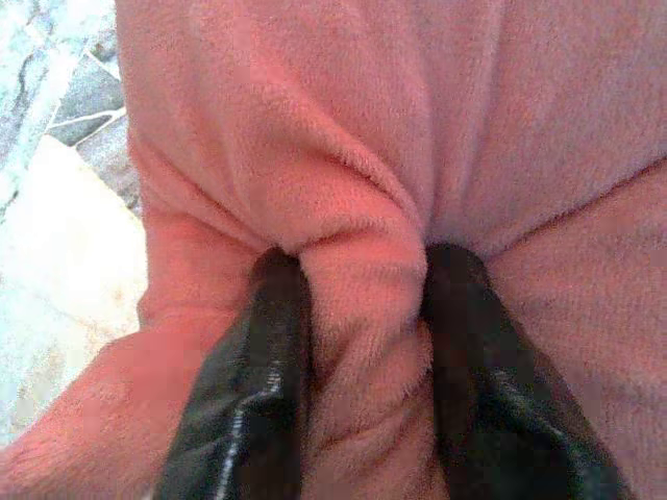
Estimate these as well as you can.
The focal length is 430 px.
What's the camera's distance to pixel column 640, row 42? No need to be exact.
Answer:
6 centimeters.
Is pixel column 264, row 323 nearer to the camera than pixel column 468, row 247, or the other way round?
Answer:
Pixel column 264, row 323.
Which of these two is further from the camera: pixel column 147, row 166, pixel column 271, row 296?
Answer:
Pixel column 147, row 166.
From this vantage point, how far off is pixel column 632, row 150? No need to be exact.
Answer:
7 centimeters.
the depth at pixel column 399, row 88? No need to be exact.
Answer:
7 centimeters.
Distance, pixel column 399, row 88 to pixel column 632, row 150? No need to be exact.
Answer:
4 centimeters.
